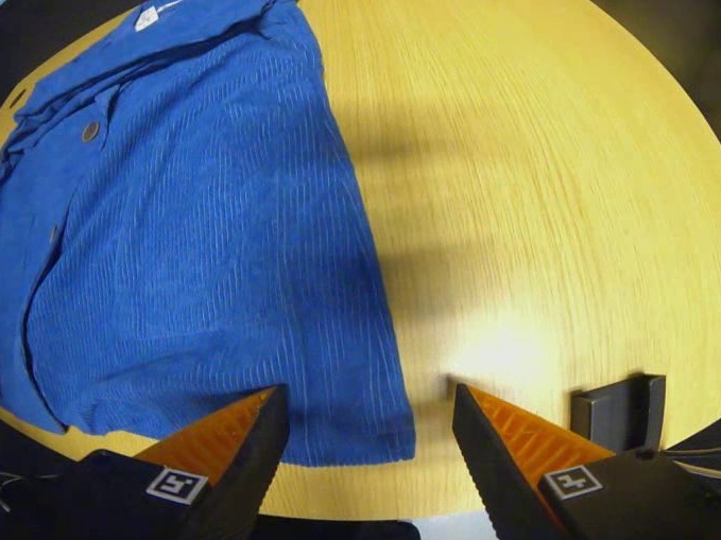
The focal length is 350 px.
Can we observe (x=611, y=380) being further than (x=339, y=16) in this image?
No

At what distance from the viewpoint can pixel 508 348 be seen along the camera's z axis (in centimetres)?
15.2

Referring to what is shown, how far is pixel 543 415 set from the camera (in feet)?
0.470

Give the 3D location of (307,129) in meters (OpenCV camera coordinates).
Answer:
(-0.029, -0.087, 0.171)

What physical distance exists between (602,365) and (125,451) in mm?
292

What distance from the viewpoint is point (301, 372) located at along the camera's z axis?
14.5 cm

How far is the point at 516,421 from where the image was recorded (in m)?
0.107

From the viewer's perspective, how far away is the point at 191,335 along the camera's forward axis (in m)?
0.153

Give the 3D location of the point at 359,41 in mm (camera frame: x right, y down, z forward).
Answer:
(-1, -199, 207)

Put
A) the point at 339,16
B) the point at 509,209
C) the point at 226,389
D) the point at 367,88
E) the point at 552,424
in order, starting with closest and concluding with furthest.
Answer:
1. the point at 552,424
2. the point at 226,389
3. the point at 509,209
4. the point at 367,88
5. the point at 339,16

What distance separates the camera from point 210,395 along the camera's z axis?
0.141 metres

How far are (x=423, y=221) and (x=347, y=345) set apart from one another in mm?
79

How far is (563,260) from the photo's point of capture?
0.520 feet

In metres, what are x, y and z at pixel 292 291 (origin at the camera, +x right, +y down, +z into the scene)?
(-0.031, 0.011, 0.154)

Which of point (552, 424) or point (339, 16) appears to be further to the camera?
point (339, 16)

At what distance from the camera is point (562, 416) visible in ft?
0.465

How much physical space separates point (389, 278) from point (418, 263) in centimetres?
1.7

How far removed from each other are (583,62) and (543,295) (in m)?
0.241

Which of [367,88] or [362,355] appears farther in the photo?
[367,88]

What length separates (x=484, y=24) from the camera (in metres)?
0.206

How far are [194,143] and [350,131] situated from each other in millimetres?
96

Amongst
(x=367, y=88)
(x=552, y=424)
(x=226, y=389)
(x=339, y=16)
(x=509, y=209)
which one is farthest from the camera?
(x=339, y=16)
